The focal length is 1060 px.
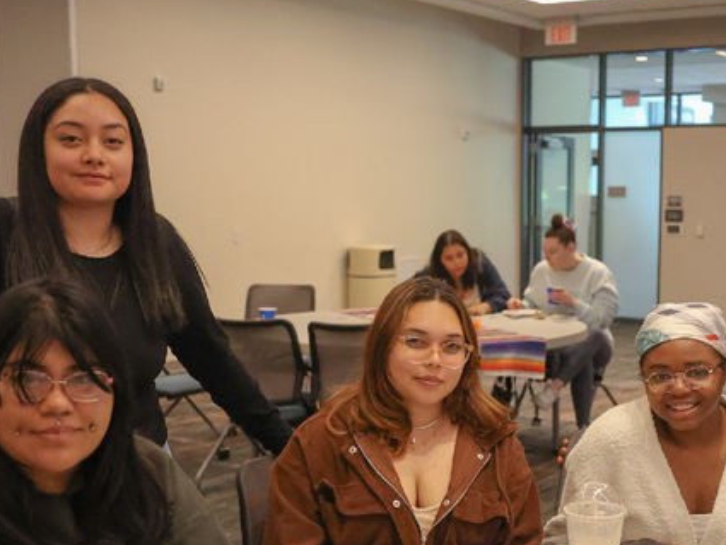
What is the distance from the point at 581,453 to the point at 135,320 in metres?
1.01

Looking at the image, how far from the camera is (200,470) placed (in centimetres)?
556

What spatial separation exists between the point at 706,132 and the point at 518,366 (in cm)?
739

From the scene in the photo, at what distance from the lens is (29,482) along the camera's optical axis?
5.25 ft

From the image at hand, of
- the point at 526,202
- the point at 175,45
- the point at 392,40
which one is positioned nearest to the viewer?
the point at 175,45

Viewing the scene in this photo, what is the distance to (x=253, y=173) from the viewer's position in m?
9.42

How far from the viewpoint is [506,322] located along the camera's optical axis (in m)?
6.07

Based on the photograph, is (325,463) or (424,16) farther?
(424,16)

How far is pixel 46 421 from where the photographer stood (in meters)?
1.54

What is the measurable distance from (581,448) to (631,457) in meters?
0.12

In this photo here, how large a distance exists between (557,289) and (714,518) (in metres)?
4.08

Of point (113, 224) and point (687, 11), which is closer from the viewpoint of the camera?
point (113, 224)

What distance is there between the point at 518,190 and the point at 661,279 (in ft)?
6.86

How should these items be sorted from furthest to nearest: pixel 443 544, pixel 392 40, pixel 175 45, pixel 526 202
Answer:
pixel 526 202 → pixel 392 40 → pixel 175 45 → pixel 443 544

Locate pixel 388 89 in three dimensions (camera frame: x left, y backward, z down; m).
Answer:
(-0.27, -10.84, -1.85)

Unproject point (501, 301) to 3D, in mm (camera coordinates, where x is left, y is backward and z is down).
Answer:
(-909, -6904, 191)

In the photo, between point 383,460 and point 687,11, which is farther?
point 687,11

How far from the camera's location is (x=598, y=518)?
171 cm

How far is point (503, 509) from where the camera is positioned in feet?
7.50

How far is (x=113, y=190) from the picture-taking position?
7.16ft

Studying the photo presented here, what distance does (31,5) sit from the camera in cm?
762

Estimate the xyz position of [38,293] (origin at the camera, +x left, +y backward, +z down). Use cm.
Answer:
(47, -159, 3)

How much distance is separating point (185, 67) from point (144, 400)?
22.5 ft
